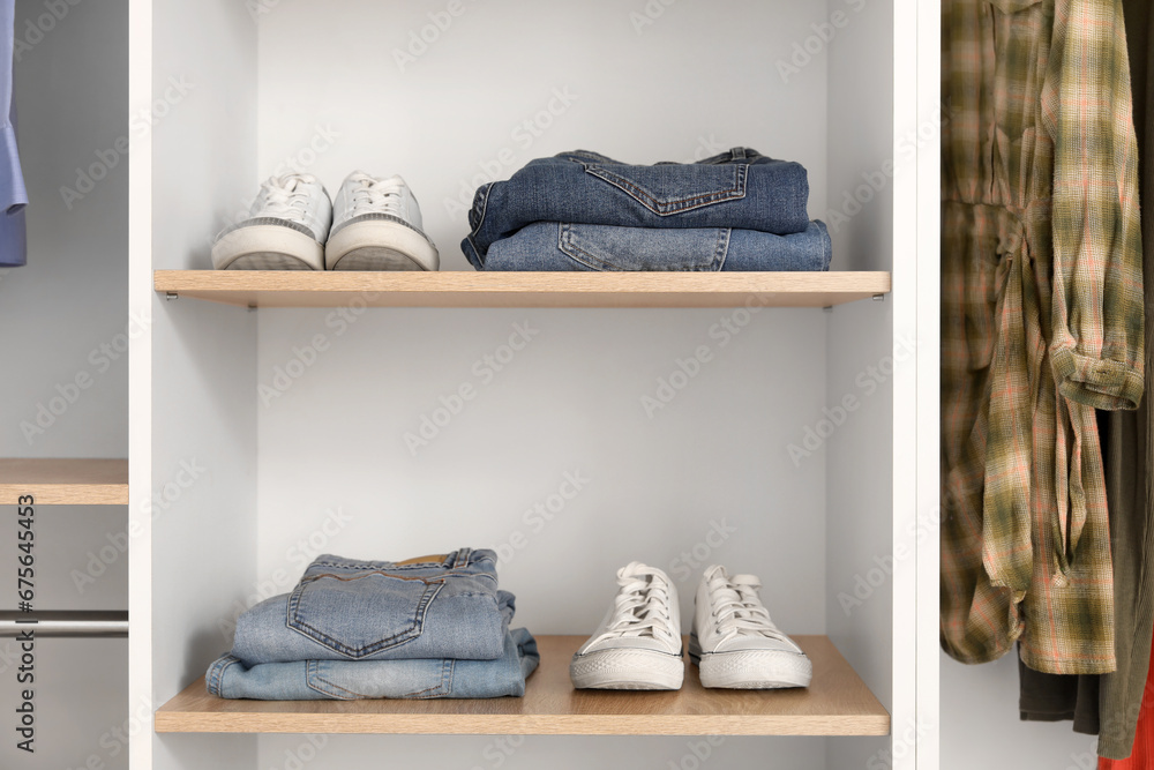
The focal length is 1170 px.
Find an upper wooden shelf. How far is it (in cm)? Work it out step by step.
Position in the image: (517, 288)
Opposite edges: (154, 282), (886, 288)
Apparent span = √((886 − 154)² + (288 − 282)²) = 732 px
True span ≈ 66.9 cm
Depth = focal length × true span ÷ apparent span = 1170 × 66.9 ÷ 732 = 106.9 cm
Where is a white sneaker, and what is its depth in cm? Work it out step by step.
Position in the image: (635, 637)
Opposite edges: (612, 688), (664, 573)
Apparent span = √((664 − 612)² + (688 − 573)²) = 126 px
True span ≈ 11.9 cm
Depth = focal length × true span ÷ apparent span = 1170 × 11.9 ÷ 126 = 110.5 cm
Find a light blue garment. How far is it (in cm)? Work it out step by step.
Position in the image: (658, 249)
Opposite edges: (492, 249), (831, 249)
Apparent span = 831 − 492 = 339 px
True span ≈ 31.7 cm
Depth = focal length × true span ÷ apparent span = 1170 × 31.7 ÷ 339 = 109.4 cm
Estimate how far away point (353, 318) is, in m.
1.362
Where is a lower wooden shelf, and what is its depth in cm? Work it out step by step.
Position in the image: (571, 705)
Opposite edges: (156, 717), (877, 700)
Apparent span = √((877 − 156)² + (717 − 700)²) = 721 px
True span ≈ 65.3 cm
Depth = focal length × true span ÷ apparent span = 1170 × 65.3 ÷ 721 = 106.0 cm
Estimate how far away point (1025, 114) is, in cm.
113.9
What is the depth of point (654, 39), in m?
1.355
